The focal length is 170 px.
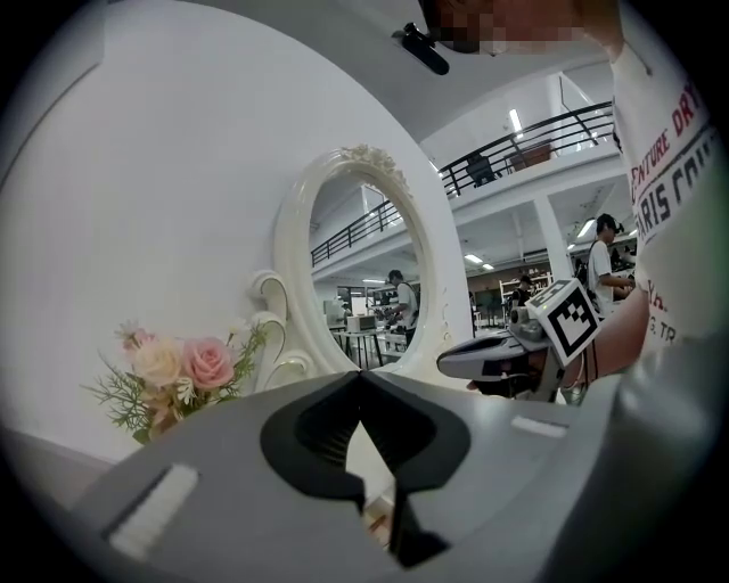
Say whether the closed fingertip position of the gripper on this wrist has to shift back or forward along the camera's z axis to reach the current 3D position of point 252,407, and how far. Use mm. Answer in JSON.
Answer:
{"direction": "back", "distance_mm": 52}

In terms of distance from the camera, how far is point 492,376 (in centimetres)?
15.1

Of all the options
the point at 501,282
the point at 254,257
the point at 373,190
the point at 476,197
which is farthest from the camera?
the point at 501,282

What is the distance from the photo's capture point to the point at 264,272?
0.24 metres

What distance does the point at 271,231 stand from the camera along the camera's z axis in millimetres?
284

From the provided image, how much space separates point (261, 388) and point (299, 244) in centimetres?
23.4

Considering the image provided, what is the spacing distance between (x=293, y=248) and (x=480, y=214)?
3064mm

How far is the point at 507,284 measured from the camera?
4226 mm

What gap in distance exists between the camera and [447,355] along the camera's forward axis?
7.53 inches

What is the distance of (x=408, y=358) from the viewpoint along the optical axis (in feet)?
1.56

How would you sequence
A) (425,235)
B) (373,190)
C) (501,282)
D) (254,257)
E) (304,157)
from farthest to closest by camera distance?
(501,282)
(425,235)
(373,190)
(304,157)
(254,257)

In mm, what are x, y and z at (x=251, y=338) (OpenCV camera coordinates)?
(-112, 50, 154)

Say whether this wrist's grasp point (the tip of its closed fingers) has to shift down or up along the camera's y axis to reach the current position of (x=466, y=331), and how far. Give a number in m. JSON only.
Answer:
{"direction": "down", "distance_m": 0.165}

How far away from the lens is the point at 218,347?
0.361ft

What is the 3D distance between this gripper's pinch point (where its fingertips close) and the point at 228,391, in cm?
15.7

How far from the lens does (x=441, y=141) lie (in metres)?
3.24

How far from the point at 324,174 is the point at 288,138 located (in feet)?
0.53

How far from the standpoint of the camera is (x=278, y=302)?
24.3 centimetres

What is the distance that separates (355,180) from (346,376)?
0.50 metres

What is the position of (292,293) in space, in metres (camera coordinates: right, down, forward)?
(-0.106, 0.006, 0.253)

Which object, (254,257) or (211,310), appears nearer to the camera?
(211,310)

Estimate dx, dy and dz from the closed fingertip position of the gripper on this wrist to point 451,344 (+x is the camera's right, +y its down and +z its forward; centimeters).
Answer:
(34.0, 16.0, 49.3)

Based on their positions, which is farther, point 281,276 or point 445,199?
point 445,199

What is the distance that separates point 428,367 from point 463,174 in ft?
11.93

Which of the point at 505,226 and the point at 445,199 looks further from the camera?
the point at 505,226

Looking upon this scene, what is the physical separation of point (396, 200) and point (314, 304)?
484mm

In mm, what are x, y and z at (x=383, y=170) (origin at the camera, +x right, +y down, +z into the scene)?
(68, -370, 470)
